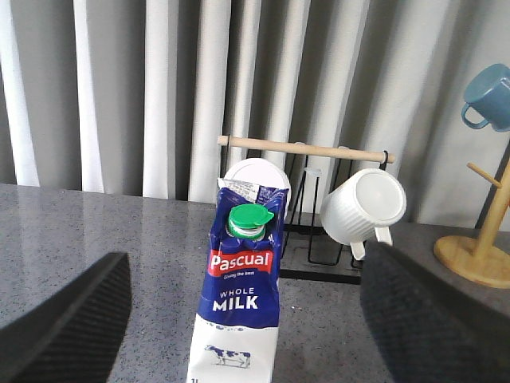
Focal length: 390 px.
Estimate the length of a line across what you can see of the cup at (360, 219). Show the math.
Physical span: about 11.3 cm
Endpoints: (335, 239), (401, 187)
Apparent span = sqrt((401 - 335)^2 + (239 - 187)^2) = 84 px
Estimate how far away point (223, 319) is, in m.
0.305
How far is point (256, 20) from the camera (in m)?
0.601
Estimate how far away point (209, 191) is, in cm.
72.3
